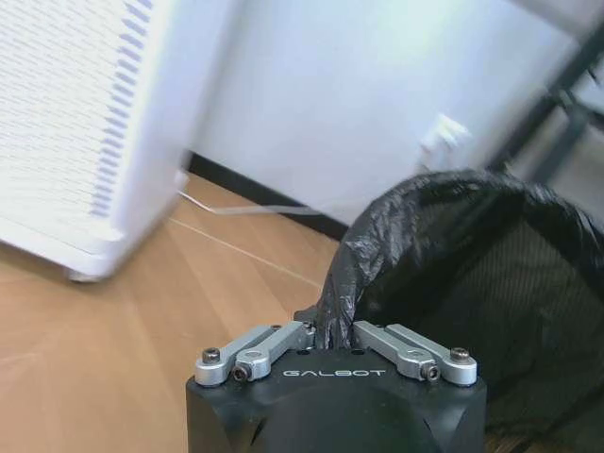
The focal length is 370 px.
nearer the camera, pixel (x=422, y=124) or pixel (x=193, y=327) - Pixel (x=193, y=327).
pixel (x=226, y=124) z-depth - 93 centimeters.
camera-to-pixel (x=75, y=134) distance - 43 centimeters.
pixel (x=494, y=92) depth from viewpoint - 84 centimeters.
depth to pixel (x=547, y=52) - 79 centimeters.
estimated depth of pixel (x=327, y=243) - 101 centimeters.
